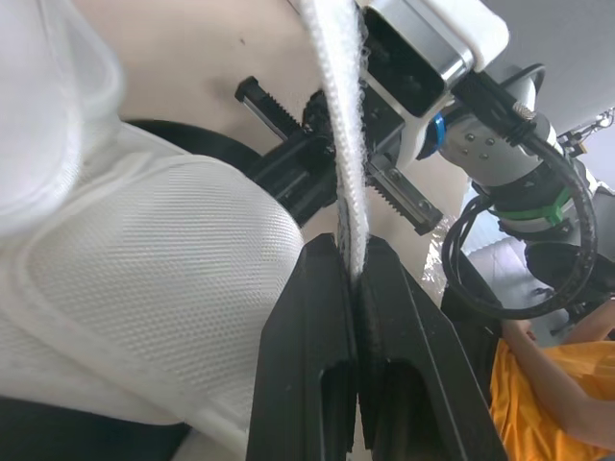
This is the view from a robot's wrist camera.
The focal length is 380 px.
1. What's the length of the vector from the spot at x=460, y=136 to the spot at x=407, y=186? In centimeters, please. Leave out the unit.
8.5
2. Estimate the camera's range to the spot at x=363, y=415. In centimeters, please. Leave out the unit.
6.4
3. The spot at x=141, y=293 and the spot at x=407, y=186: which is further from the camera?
spot at x=407, y=186
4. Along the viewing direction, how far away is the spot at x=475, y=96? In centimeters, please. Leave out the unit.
14.4
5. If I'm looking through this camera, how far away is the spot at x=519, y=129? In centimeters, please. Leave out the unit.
14.0
